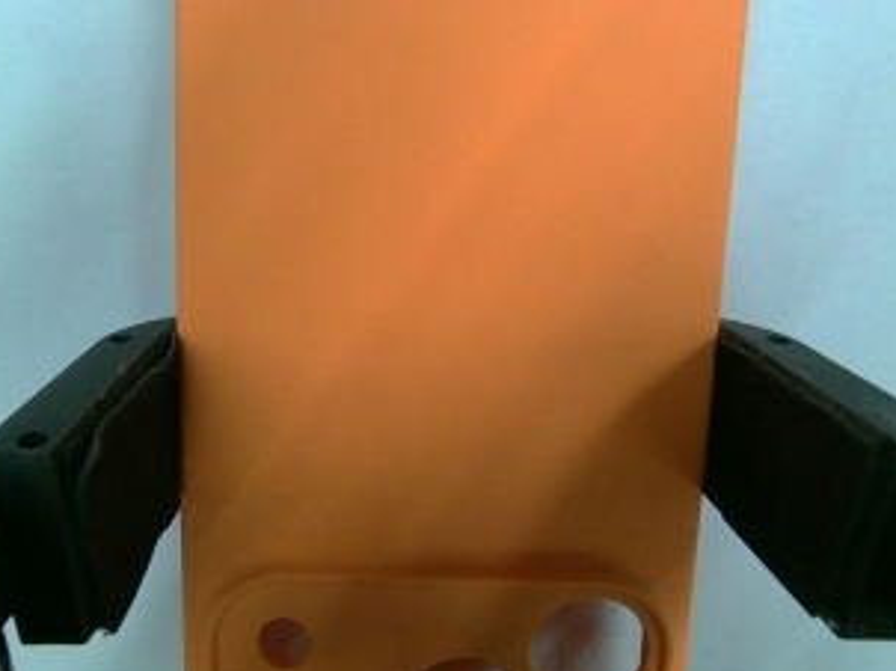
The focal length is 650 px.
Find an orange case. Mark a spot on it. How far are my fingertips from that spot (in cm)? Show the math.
Where the fingertips would meet: pixel (455, 399), depth ≈ 11.4 cm
Orange case: pixel (455, 158), depth ≈ 8.0 cm
Forward = object depth − fingertip depth = 8.0 − 11.4 = -3.4 cm
Right of the fingertips ≈ -0.3 cm
Down from the fingertips ≈ -3.2 cm
Total distance = √(forward² + right² + down²) = √((-3.4)² + (-0.3)² + (-3.2)²) = 4.7 cm
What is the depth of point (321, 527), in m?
0.086
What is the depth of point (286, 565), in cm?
8.7
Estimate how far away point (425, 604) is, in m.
0.087
